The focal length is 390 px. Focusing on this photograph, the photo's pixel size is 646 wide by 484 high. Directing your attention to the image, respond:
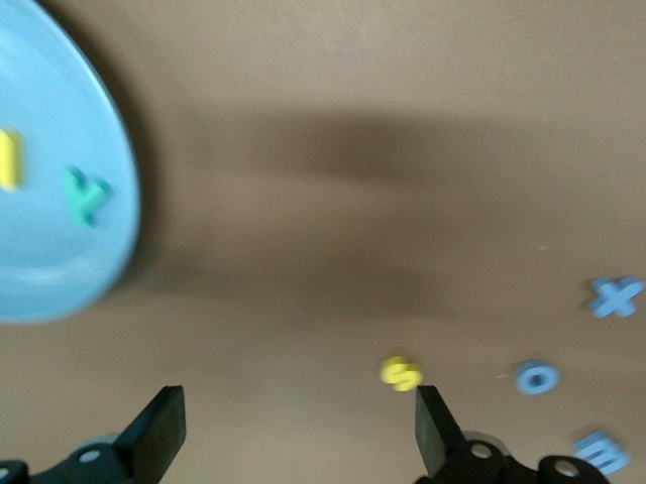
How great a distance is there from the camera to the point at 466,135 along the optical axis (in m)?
0.21

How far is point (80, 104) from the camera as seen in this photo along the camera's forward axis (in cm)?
19.8

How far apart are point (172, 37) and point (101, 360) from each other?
0.23 m

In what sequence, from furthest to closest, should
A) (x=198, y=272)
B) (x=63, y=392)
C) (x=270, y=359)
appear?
(x=63, y=392), (x=270, y=359), (x=198, y=272)

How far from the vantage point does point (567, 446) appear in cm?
30.0

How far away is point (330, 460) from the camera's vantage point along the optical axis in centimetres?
31.9

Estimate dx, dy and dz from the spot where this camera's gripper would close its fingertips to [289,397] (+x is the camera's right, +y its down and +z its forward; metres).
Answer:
(-0.017, 0.051, 0.128)

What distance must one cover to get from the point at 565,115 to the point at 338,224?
13.3 centimetres

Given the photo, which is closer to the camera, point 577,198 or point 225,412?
point 577,198

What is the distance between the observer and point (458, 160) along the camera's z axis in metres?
0.21

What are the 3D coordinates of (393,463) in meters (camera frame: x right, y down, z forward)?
(0.055, 0.177, 0.317)

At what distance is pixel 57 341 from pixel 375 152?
260mm

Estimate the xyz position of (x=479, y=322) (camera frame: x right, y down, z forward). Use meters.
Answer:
(0.101, 0.050, 0.257)

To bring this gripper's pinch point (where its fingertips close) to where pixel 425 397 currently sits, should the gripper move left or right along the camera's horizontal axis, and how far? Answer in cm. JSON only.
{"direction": "right", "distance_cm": 4.5}

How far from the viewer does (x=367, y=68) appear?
19.7cm

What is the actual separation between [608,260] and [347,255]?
0.16 meters

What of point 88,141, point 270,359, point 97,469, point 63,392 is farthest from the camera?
point 63,392

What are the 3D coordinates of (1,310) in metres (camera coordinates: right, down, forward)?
(-0.208, 0.041, 0.248)

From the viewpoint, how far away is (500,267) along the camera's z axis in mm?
240

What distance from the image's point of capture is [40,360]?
0.946ft

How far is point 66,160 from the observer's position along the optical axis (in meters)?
0.21

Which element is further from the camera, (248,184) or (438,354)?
(438,354)

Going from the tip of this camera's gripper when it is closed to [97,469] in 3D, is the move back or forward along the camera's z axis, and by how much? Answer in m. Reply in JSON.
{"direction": "back", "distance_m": 0.067}

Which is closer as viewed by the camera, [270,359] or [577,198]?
[577,198]

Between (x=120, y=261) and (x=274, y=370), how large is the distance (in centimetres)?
12.8

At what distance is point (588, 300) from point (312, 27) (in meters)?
0.23

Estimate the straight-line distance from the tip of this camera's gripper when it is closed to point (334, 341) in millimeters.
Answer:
105
